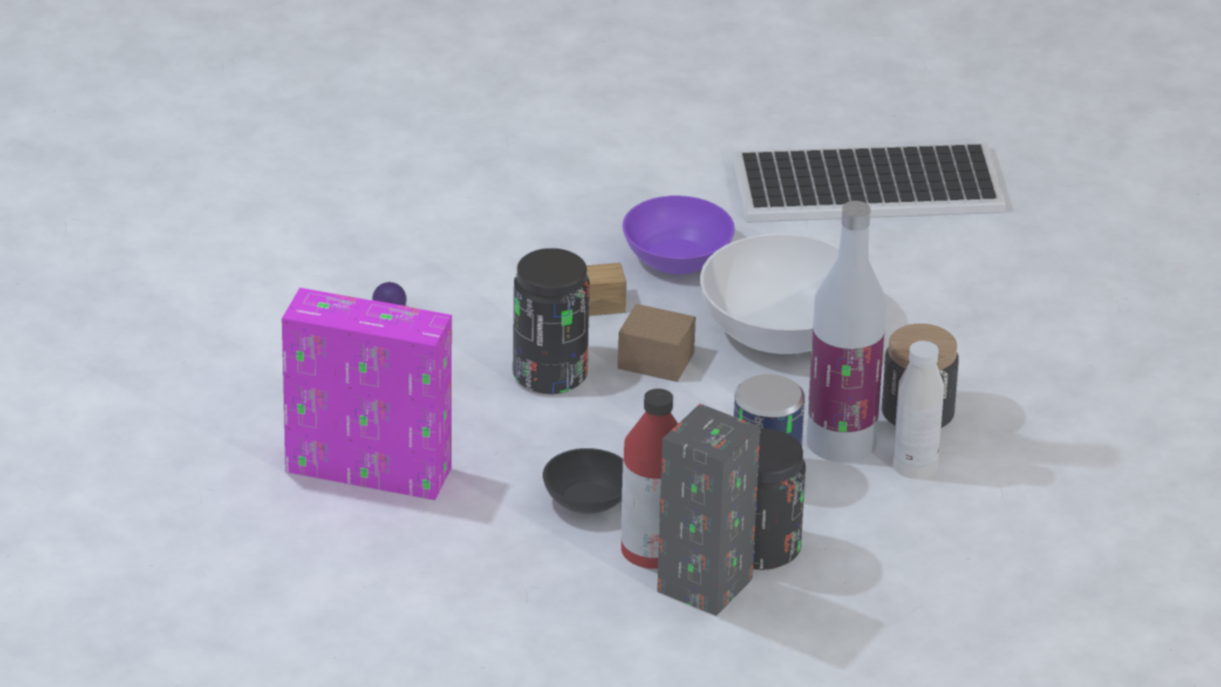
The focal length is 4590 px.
Give me the depth of point <886, 402>. Report lengths in m. Answer in JSON.
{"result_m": 4.95}
What's the camera-distance offset of the keyboard seen at <868, 181> beyond the box seen at <707, 508> (m)? Answer in JSON.
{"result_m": 0.70}
the depth at the bottle seen at <847, 349> (m)? Answer in JSON.
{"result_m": 4.82}
